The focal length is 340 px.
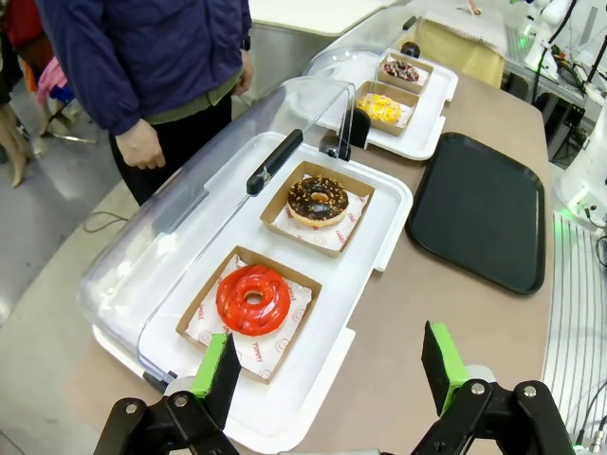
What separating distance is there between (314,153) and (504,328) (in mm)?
430

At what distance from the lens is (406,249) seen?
51.6 cm

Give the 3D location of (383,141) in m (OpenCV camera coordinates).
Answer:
(0.141, -0.200, 0.630)

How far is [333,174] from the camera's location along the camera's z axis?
557 mm

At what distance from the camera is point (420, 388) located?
0.396 metres

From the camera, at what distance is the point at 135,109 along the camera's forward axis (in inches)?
19.96

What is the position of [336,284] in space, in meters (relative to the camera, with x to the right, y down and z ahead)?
(0.036, 0.055, 0.471)

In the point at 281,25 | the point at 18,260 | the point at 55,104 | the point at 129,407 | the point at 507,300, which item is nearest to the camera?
the point at 129,407

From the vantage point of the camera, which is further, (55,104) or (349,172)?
(55,104)

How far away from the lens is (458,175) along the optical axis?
623mm

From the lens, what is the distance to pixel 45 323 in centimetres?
120.8

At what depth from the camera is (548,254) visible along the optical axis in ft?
1.753

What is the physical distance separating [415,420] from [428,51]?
1.575 m

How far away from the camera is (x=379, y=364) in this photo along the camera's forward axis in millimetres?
412

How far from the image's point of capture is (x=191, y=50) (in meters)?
0.536

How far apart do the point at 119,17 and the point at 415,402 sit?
72.1 cm

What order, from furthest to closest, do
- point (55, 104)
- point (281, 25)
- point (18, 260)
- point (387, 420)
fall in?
1. point (55, 104)
2. point (18, 260)
3. point (281, 25)
4. point (387, 420)

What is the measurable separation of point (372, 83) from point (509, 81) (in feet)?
4.983

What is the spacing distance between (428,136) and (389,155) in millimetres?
119

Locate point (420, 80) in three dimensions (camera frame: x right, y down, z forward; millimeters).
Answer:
(288, -433, 794)

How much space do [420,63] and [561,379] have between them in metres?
0.860

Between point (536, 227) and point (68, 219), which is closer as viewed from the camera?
point (536, 227)

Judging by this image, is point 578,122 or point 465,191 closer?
point 465,191
